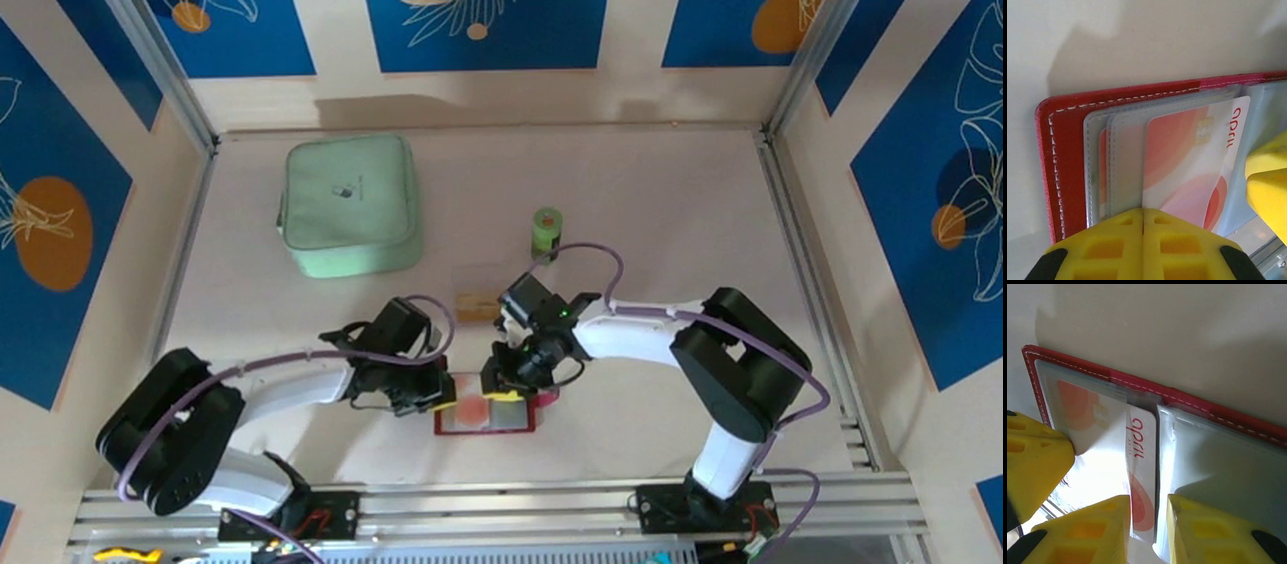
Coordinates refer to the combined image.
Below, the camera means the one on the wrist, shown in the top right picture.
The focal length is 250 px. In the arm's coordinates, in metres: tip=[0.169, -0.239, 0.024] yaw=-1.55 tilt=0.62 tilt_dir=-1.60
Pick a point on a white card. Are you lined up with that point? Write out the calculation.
White card: at (1189, 149)
Where the gripper would land if lowered straight down: (1130, 207)
Gap right in the image ≈ 0.023 m
Gap up in the image ≈ 0.024 m
Image right, in the arm's axes = (cos(yaw), sin(yaw)) = (cos(-1.55), sin(-1.55)) = (0.021, -1.000)
Image up, in the arm's axes = (-sin(yaw), cos(yaw)) = (1.000, 0.021)
Move = gap right * image right + gap up * image up = 0.023 * (0.021, -1.000) + 0.024 * (1.000, 0.021) = (0.024, -0.022) m
Target = tip + move = (0.169, -0.239) + (0.024, -0.022) = (0.193, -0.261) m
Distance to move = sqrt(0.024^2 + (-0.022)^2) = 0.033 m
Lined up (within 0.02 m)? 0.033 >= 0.02, so no
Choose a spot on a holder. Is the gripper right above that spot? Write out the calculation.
Holder: at (1061, 149)
Where the gripper would land if lowered straight down: (1130, 207)
Gap right in the image ≈ -0.023 m
Gap up in the image ≈ 0.038 m
Image right, in the arm's axes = (cos(yaw), sin(yaw)) = (cos(-1.55), sin(-1.55)) = (0.021, -1.000)
Image up, in the arm's axes = (-sin(yaw), cos(yaw)) = (1.000, 0.021)
Move = gap right * image right + gap up * image up = -0.023 * (0.021, -1.000) + 0.038 * (1.000, 0.021) = (0.038, 0.024) m
Target = tip + move = (0.169, -0.239) + (0.038, 0.024) = (0.207, -0.215) m
Distance to move = sqrt(0.038^2 + 0.024^2) = 0.045 m
Lined up (within 0.02 m)? 0.045 >= 0.02, so no
